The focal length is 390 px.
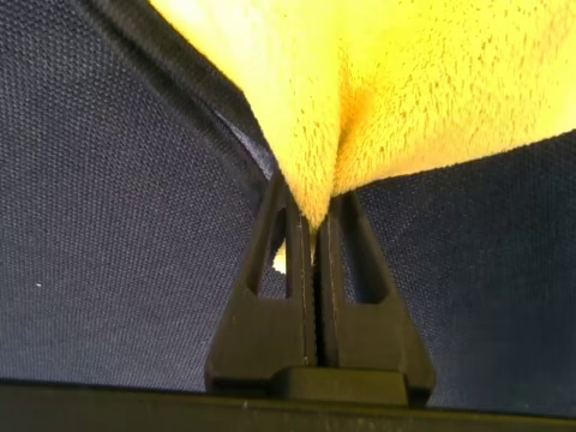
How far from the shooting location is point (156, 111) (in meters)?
0.12

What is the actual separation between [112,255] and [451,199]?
0.413 feet

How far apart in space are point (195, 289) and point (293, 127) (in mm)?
85

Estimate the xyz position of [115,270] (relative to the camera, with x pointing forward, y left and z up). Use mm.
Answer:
(154, 70, -22)

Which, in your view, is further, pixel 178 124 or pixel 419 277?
pixel 419 277

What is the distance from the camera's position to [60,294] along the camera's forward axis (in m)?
0.16

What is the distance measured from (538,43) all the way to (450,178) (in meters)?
0.04

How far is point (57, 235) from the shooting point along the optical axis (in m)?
0.14

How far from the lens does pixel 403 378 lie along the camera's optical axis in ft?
0.25

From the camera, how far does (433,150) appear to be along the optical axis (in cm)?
11.8

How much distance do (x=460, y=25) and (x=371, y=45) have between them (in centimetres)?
2.3

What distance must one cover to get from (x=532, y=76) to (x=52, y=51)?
0.14m

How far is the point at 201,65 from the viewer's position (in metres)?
0.11

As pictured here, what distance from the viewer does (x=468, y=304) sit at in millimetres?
154

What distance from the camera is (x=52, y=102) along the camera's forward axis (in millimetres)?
116

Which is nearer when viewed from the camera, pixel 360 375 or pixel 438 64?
pixel 360 375

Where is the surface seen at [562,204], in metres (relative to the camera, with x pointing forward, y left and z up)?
(0.128, -0.088, 0.004)

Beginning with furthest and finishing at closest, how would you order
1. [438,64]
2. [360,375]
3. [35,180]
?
[35,180] > [438,64] > [360,375]

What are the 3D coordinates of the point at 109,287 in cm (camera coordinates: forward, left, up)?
(16.0, 7.5, -3.0)

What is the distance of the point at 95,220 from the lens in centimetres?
14.0

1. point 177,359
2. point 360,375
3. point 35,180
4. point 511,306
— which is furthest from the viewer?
point 177,359

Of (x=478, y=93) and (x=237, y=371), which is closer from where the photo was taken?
(x=237, y=371)

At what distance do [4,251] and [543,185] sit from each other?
0.20 metres
